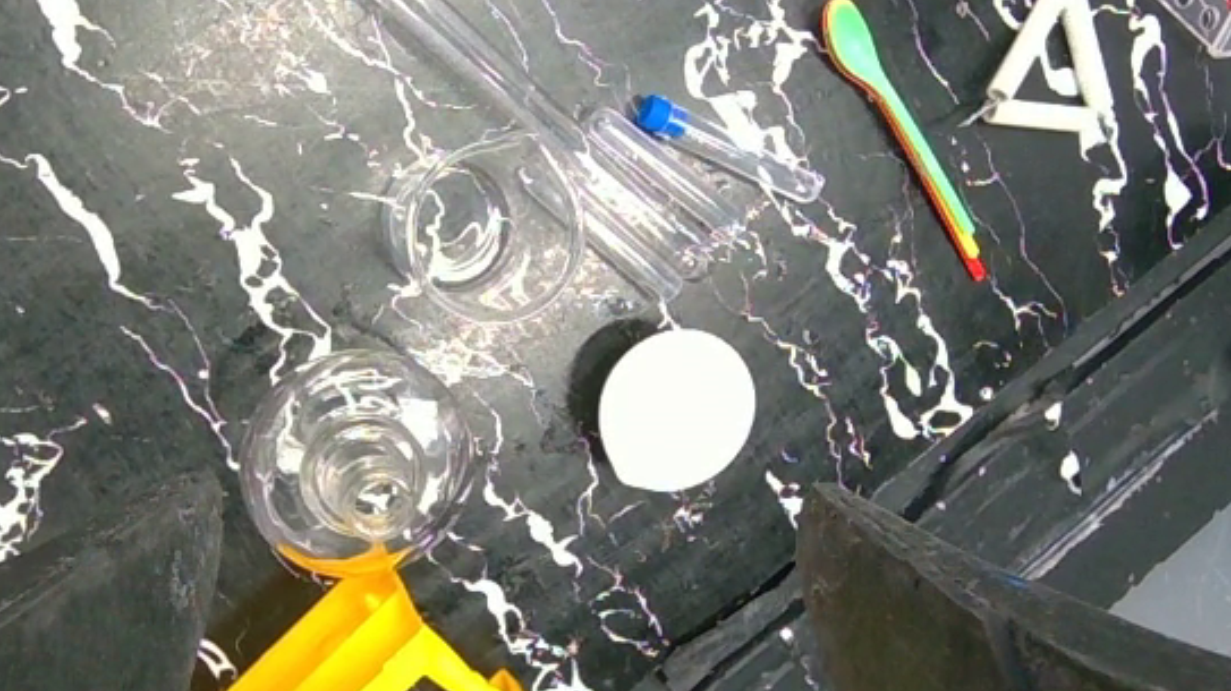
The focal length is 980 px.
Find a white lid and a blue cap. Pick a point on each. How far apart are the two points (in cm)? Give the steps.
White lid: at (681, 395), depth ≈ 38.6 cm
Blue cap: at (660, 116), depth ≈ 37.3 cm
Gap across the image ≈ 10.7 cm
Depth gap = 38.6 - 37.3 = 1.3 cm
Straight-line distance = √(gap across the image² + depth gap²) = √(10.7² + 1.3²) = 10.8 cm
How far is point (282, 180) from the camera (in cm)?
34.9
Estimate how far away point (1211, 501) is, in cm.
51.1
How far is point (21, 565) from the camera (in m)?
0.104
